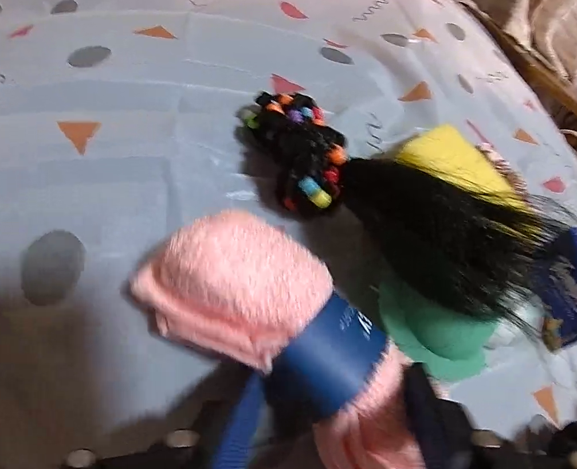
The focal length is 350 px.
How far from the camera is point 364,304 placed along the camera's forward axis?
0.513 ft

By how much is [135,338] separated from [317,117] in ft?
0.453

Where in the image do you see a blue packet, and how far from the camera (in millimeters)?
(575, 290), 169 millimeters

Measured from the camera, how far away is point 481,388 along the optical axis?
5.95 inches

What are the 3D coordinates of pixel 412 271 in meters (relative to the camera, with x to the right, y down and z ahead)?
(0.051, 0.015, 0.137)

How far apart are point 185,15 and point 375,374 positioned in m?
0.303

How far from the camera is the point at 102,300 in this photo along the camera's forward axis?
0.374ft

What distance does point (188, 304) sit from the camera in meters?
0.104

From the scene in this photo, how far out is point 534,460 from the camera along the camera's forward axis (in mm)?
56

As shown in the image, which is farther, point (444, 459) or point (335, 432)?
point (335, 432)

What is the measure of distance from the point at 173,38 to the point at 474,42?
40.3 centimetres

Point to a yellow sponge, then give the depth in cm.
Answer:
(455,158), 19.9 cm

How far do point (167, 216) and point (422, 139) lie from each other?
149mm

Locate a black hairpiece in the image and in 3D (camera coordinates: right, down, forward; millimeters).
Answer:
(432,233), at (58, -1, 134)

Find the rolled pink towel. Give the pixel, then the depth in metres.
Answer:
[248, 290], 0.103 metres

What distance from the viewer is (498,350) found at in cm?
16.9

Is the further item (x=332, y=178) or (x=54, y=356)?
(x=332, y=178)

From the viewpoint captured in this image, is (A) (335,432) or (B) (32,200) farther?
(B) (32,200)

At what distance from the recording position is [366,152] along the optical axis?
216mm

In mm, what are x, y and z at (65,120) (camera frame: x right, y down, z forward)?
(-120, -64, 154)

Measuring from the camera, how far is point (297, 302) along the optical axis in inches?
4.11
